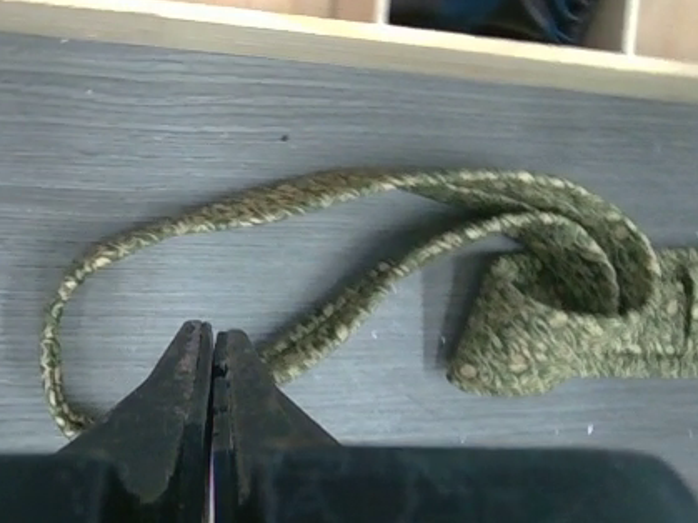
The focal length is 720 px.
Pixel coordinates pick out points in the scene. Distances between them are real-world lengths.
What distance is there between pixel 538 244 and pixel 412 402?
0.091 metres

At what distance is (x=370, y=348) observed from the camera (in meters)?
0.331

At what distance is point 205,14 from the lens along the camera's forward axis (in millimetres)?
242

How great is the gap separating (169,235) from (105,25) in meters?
0.086

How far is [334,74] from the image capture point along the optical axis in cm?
31.4

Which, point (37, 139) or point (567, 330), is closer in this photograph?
point (37, 139)

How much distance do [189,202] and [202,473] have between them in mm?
216

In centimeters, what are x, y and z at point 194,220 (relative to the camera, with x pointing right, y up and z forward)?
(-6.4, 1.7, 29.2)

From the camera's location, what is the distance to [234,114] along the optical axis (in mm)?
298

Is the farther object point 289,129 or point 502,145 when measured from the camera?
point 502,145

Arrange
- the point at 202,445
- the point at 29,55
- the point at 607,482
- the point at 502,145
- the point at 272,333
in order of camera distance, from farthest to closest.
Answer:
the point at 502,145 > the point at 272,333 > the point at 29,55 > the point at 202,445 > the point at 607,482

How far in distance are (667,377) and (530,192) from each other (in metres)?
0.143

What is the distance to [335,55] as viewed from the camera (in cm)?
29.3

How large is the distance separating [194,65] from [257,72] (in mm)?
27

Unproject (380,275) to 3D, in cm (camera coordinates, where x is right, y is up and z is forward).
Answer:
(1.2, -0.6, 30.8)

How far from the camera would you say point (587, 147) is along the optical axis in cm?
36.6

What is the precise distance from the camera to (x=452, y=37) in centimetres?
27.8

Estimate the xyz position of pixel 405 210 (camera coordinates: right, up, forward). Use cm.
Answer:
(2.4, 2.3, 33.2)

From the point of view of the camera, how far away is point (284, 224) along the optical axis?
1.019ft

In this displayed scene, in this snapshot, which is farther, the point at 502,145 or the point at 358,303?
the point at 502,145

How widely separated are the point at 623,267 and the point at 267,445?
27.0cm

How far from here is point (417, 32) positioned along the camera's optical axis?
0.272 m

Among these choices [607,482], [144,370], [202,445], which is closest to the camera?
[607,482]
